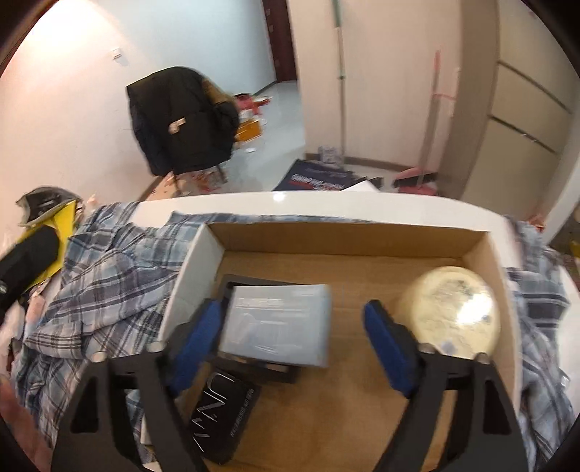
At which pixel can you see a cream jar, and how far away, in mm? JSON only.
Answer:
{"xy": [449, 309], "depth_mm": 99}

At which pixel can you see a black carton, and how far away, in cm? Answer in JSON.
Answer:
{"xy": [224, 418], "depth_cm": 10.6}

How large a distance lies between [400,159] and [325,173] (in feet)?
1.74

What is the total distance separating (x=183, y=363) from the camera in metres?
0.07

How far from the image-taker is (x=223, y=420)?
105 mm

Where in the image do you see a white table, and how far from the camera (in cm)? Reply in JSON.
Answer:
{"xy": [362, 205], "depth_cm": 22.9}

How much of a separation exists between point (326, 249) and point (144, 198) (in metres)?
1.94

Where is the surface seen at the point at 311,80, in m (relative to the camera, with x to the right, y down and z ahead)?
(0.130, -0.961, 1.060)

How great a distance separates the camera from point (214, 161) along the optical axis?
3.964 ft

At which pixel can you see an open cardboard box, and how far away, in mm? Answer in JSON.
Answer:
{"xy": [362, 236], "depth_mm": 161}

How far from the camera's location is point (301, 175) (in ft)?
4.71

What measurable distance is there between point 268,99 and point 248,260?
3092 mm

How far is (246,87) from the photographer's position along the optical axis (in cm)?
260.4

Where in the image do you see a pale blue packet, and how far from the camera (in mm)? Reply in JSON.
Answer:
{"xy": [279, 327], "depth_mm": 120}

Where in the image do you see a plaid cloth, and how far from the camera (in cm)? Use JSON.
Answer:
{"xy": [108, 276], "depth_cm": 19.6}

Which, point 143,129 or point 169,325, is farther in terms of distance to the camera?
point 143,129

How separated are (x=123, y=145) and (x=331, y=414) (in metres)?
1.95

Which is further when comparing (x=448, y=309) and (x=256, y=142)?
(x=256, y=142)

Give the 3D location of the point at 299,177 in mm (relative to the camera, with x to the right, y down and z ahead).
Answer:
(71, -430, 1426)

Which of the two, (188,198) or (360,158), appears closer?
(188,198)

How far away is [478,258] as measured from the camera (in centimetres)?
13.6

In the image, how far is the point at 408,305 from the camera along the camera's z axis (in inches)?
4.34

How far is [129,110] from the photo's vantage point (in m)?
0.87
